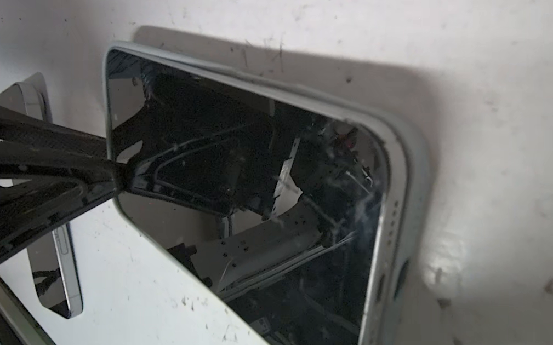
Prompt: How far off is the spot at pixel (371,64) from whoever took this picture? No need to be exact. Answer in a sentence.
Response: The spot at pixel (371,64) has a depth from the camera of 90 millimetres.

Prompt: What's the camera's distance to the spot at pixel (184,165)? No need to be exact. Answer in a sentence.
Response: Seen from the camera, the spot at pixel (184,165) lies at a depth of 142 millimetres.

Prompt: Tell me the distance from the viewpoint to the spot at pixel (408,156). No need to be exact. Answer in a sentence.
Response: Looking through the camera, the spot at pixel (408,156) is about 82 millimetres away.

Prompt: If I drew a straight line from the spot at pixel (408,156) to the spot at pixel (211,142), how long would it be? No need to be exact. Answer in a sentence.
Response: Taking depth into account, the spot at pixel (408,156) and the spot at pixel (211,142) are 68 millimetres apart.

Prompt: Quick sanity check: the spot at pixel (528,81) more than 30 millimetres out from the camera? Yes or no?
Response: Yes.

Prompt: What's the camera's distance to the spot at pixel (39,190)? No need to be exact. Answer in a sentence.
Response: The spot at pixel (39,190) lies at roughly 191 millimetres from the camera.

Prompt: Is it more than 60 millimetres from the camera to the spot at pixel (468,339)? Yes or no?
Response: Yes.

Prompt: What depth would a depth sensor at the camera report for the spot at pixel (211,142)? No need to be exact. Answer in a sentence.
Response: From where the picture was taken, the spot at pixel (211,142) is about 127 millimetres away.

